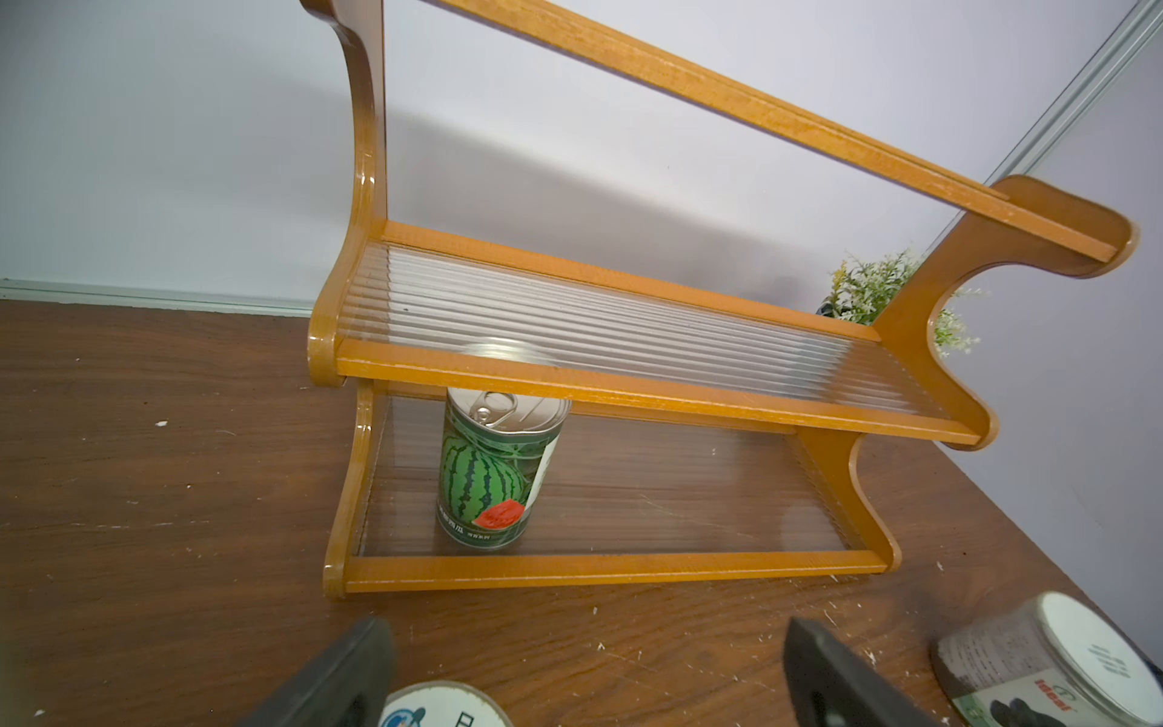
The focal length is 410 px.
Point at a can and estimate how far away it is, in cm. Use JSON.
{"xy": [484, 484], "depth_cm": 24.9}
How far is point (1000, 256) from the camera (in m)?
0.315
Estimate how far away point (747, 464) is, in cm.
45.4
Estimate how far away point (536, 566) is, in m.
0.295
